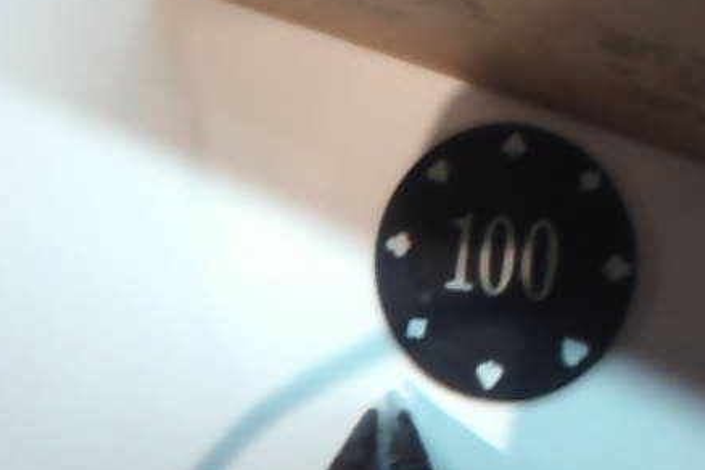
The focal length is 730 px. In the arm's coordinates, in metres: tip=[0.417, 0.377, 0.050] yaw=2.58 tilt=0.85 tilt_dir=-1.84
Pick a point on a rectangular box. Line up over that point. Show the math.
Rectangular box: pixel (577, 18)
Spot straight below the gripper: (405, 408)
Gap right in the image ≈ 0.032 m
Gap up in the image ≈ 0.035 m
Image right, in the arm's axes = (cos(yaw), sin(yaw)) = (cos(2.58), sin(2.58)) = (-0.846, 0.533)
Image up, in the arm's axes = (-sin(yaw), cos(yaw)) = (-0.533, -0.846)
Move = gap right × image right + gap up × image up = 0.032 × (-0.846, 0.533) + 0.035 × (-0.533, -0.846) = (-0.046, -0.013) m
New position = tip + move = (0.417, 0.377) + (-0.046, -0.013) = (0.371, 0.364) m
Distance to move = √((-0.046)² + (-0.013)²) = 0.048 m
Already lined up (within 0.02 m)? 0.048 ≥ 0.02, so no
